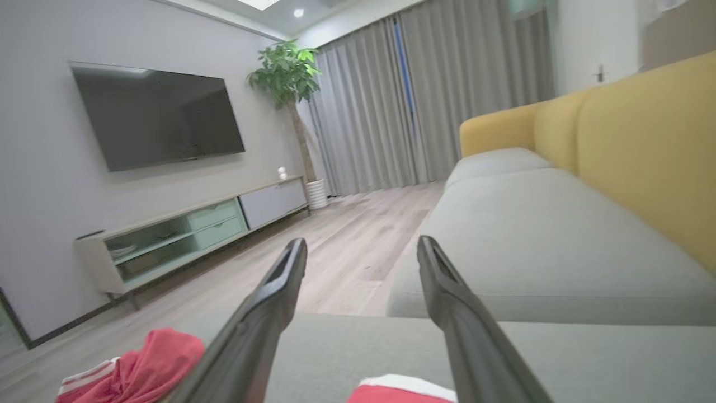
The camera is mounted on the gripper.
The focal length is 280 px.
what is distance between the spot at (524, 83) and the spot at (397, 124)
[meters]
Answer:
1.479
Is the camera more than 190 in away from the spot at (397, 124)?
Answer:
no
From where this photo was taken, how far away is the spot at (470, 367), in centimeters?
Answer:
6.1
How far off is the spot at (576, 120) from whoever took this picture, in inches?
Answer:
48.6
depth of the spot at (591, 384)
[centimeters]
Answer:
24.9
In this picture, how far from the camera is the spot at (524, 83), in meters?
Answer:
2.952
